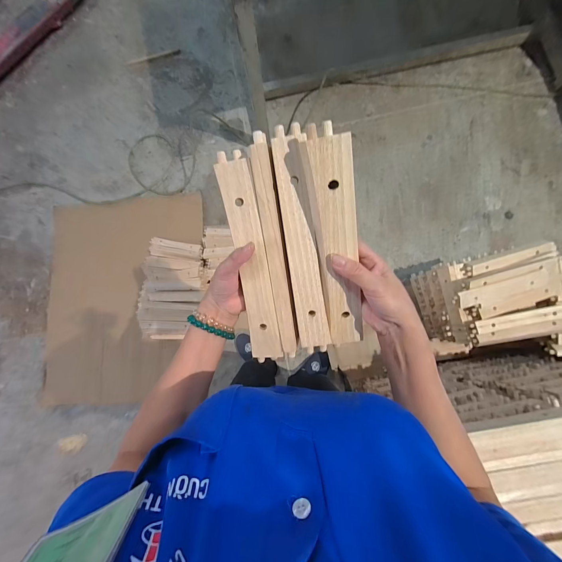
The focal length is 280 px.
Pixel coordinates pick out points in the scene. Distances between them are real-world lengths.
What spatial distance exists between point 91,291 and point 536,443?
1.628 m

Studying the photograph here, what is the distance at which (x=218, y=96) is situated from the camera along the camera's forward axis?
1.432 metres

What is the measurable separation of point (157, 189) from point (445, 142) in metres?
1.414

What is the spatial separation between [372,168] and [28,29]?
2.097m

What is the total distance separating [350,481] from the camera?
7.66 inches

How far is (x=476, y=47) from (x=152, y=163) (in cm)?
167.1

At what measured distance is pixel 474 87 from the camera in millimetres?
1295

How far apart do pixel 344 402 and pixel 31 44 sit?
8.079 ft

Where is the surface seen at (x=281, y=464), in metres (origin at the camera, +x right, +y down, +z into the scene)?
(0.000, 0.130, 0.195)

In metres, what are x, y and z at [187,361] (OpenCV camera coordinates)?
(-0.122, 0.105, 0.359)

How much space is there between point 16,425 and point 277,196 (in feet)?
5.655

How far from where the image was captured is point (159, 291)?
3.804 ft

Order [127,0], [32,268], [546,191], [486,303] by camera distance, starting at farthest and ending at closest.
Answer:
[127,0] → [32,268] → [546,191] → [486,303]

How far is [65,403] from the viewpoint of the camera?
1283 mm

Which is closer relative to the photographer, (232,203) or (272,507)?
(272,507)

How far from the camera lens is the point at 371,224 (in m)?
1.284

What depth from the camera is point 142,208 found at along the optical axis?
1.382 meters

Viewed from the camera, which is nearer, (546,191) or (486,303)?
(486,303)

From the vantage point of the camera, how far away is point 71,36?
5.067 ft

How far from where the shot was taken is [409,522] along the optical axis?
0.576 ft

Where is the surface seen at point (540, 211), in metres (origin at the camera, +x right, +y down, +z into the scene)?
(1.130, -0.303, 1.201)

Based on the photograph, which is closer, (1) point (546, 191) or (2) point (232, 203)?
(2) point (232, 203)

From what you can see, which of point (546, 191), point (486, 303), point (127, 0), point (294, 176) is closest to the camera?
point (294, 176)
